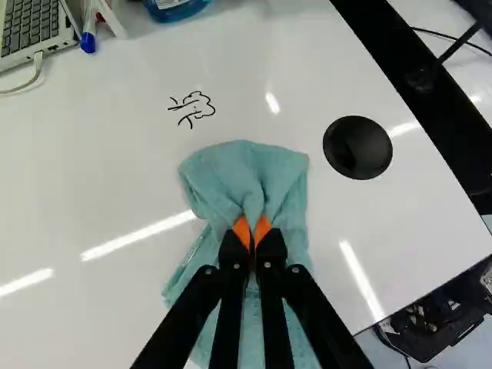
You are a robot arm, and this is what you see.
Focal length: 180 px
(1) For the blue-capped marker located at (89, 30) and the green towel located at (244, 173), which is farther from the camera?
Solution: blue-capped marker
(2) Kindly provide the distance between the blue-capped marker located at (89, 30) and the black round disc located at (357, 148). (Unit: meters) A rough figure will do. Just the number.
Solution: 0.44
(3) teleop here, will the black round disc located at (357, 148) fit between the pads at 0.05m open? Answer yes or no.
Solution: No.
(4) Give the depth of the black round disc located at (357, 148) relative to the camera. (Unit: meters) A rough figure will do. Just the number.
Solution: 0.24
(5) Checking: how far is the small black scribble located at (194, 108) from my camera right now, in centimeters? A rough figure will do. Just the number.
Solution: 25
